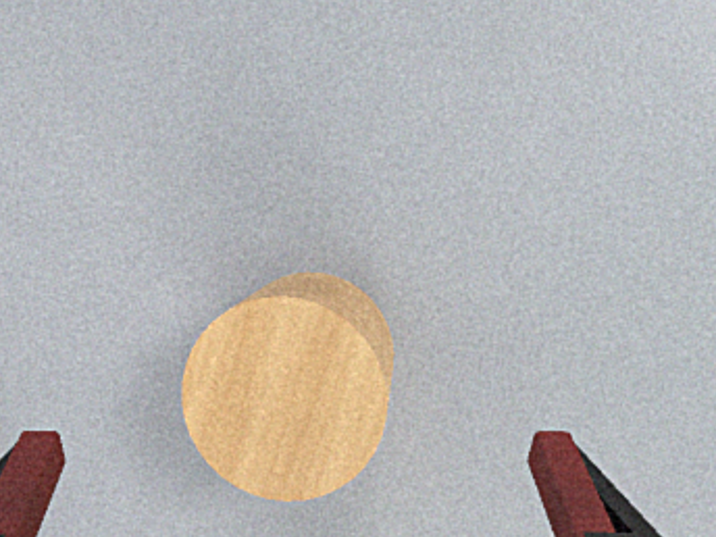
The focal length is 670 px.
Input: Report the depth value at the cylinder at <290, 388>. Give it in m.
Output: 0.132
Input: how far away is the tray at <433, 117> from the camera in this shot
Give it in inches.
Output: 6.2
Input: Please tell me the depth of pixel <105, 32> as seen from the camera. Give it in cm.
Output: 16.2
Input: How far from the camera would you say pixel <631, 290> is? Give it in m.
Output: 0.159
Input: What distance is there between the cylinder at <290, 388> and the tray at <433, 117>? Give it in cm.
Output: 7.2
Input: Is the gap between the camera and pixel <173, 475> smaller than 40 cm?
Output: yes
